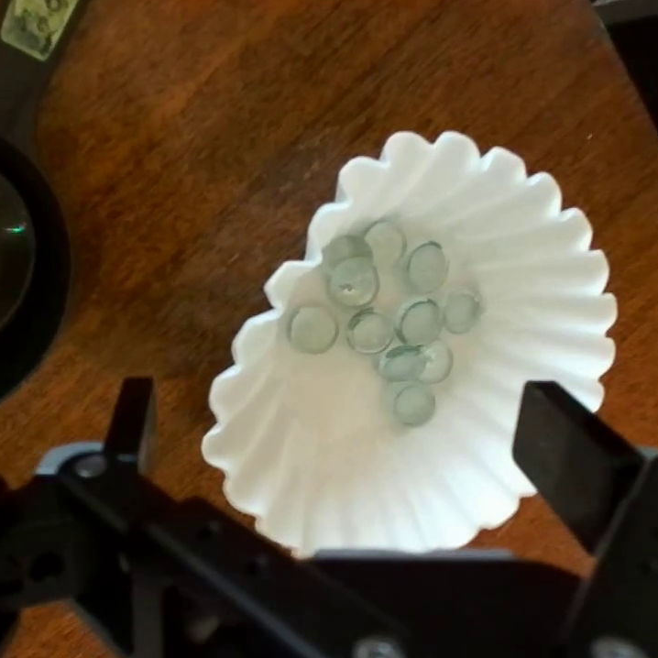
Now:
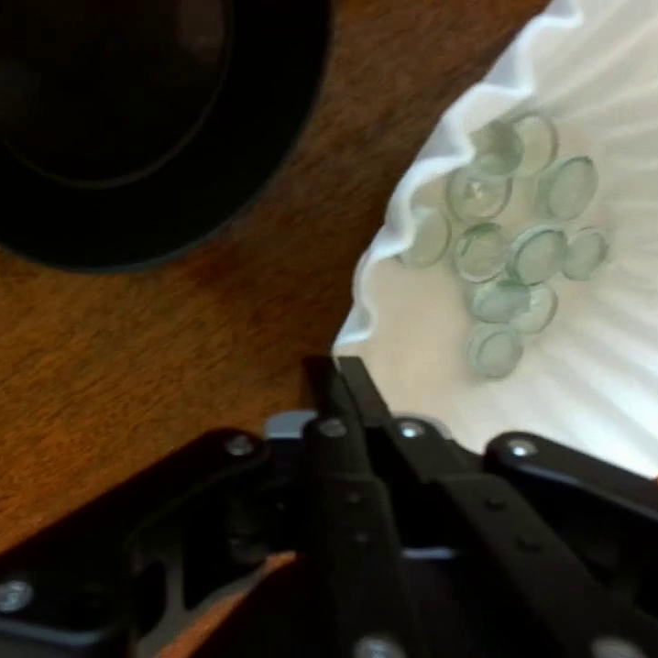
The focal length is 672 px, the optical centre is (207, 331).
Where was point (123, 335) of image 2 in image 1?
[8, 460]
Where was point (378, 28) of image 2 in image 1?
[149, 199]
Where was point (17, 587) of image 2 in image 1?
on the gripper
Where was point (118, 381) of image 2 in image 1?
hidden
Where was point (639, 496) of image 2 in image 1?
on the gripper
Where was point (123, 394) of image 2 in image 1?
hidden
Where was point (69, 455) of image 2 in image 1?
out of view
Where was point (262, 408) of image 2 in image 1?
hidden
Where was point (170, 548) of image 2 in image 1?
on the gripper
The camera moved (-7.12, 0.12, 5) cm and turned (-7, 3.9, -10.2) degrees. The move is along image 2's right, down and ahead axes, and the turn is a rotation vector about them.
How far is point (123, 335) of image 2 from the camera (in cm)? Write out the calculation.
Match in image 1: (8, 460)
Lens distortion: small
With the camera's turn undone = (8, 460) rotated by (7, -3.9, 10.2) degrees = (-53, 337)
Parallax in x = -53 - 123 = -176 px
Pixels from centre = -53 - 207 = -260 px
Depth = (focal length × move right - pixels from centre × move ahead) / parallax = (672 × (-7.12) - (-260) × 5) / (-176) = (-4784.64 - (-1300)) / (-176) = -3484.64 / (-176) = 19.8 cm
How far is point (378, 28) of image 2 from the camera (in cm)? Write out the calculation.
Match in image 1: (149, 199)
Lens distortion: small
With the camera's turn undone = (149, 199) rotated by (7, -3.9, 10.2) degrees = (133, 97)
Parallax in x = 133 - 378 = -245 px
Pixels from centre = 133 - 207 = -74 px
Depth = (focal length × move right - pixels from centre × move ahead) / parallax = (672 × (-7.12) - (-74) × 5) / (-245) = (-4784.64 - (-370)) / (-245) = -4414.64 / (-245) = 18.0 cm
